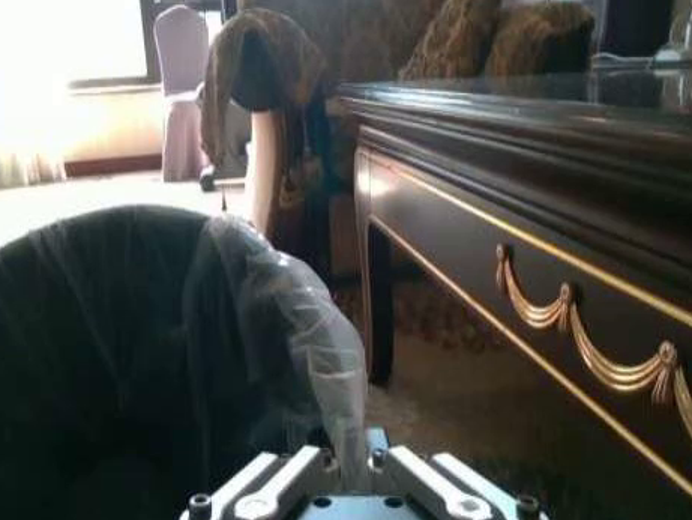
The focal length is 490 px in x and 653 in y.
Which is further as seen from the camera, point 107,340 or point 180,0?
point 180,0

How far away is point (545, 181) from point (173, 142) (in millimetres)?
3171

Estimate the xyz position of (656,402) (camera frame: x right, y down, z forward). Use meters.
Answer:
(0.233, 0.080, 0.374)

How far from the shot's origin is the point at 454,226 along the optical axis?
68.2 cm

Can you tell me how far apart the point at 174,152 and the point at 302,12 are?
1705 millimetres

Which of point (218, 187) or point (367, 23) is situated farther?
point (218, 187)

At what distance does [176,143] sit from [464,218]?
3.00m

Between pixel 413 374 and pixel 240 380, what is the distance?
3.190ft

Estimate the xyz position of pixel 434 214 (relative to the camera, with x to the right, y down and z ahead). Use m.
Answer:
(0.131, -0.050, 0.740)

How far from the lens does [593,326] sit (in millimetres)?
435

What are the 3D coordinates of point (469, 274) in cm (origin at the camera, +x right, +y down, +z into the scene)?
(16.0, 1.5, 64.7)

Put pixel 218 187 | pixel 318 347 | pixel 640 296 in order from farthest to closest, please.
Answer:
pixel 218 187
pixel 640 296
pixel 318 347

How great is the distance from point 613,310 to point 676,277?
0.06 m

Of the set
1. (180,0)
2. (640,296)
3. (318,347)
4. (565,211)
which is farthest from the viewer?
(180,0)

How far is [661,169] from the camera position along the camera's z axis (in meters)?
0.36

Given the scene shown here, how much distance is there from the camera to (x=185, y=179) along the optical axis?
3.33 m

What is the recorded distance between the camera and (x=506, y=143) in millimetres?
527

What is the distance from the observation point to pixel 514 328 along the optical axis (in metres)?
0.55

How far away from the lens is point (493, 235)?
59.0 centimetres

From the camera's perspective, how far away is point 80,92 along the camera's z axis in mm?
3535

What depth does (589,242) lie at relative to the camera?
1.438 ft

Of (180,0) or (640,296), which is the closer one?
(640,296)

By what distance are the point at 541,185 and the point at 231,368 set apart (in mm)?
371
